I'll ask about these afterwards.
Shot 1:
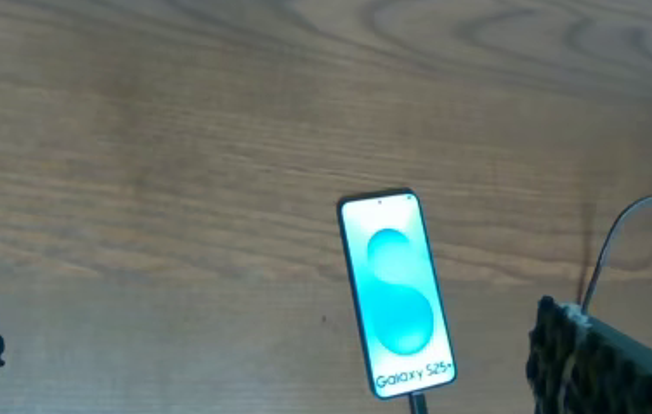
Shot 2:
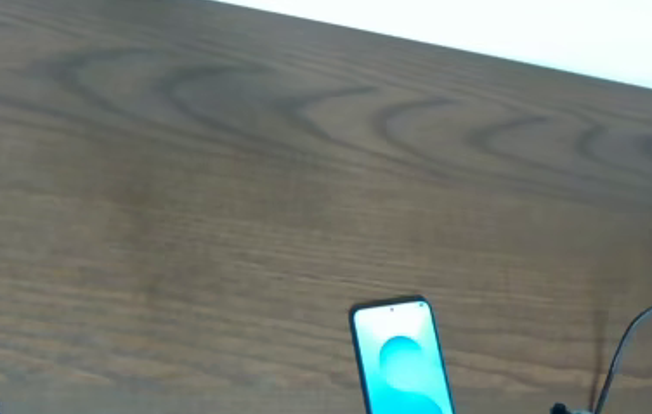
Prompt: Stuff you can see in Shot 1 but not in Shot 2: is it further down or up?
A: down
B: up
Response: A

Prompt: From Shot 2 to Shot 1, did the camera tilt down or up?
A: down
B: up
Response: A

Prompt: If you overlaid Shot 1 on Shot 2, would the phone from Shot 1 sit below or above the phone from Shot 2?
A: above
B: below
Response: A

